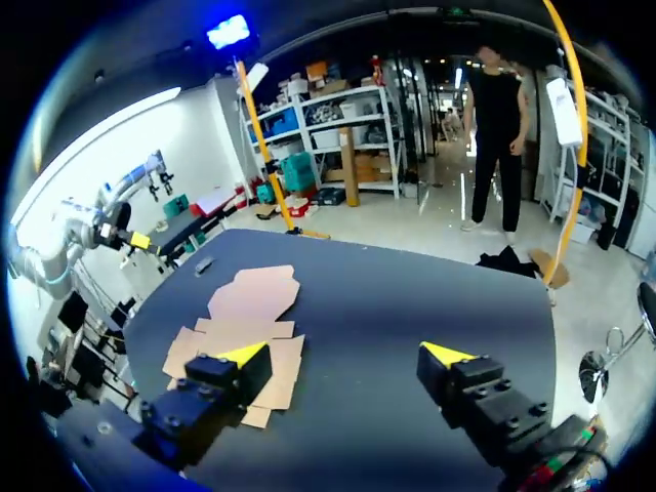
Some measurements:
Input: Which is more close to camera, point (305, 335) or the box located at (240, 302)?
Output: point (305, 335)
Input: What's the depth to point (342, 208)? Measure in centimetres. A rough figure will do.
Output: 257
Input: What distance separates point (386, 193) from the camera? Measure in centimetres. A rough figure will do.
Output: 273
